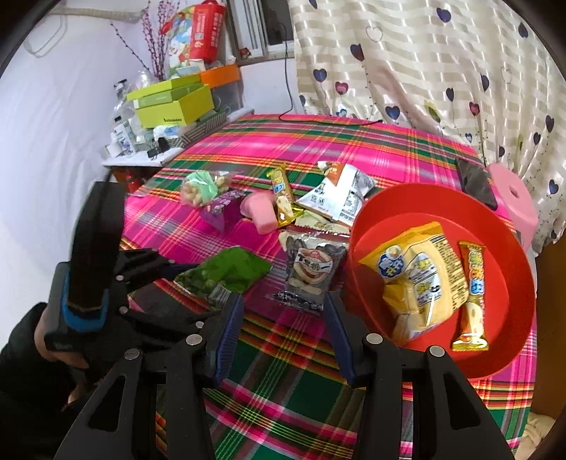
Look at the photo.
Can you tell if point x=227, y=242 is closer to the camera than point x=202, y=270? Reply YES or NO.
NO.
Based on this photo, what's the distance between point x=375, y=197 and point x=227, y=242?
0.181 m.
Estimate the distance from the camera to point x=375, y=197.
0.206 m.
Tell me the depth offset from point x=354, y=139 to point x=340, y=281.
-0.225 m.
